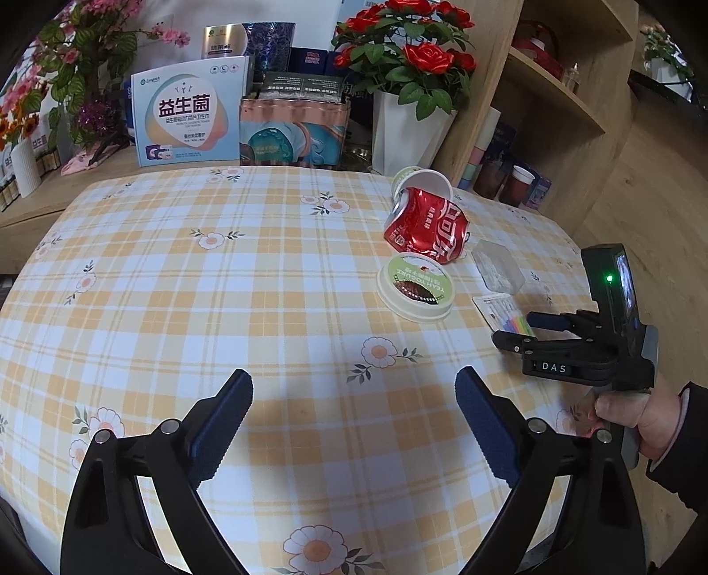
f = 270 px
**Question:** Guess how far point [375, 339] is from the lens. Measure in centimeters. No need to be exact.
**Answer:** The camera is 23 cm from point [375, 339].

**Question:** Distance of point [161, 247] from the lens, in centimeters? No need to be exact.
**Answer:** Maybe 25 cm.

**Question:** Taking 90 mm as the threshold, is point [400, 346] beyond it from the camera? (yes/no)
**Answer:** yes

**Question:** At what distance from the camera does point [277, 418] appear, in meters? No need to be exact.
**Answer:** Estimated at 0.17 m.

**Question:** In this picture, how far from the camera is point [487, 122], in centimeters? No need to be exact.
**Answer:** 45 cm.

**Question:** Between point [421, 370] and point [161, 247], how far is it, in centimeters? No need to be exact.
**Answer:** Close to 30 cm.

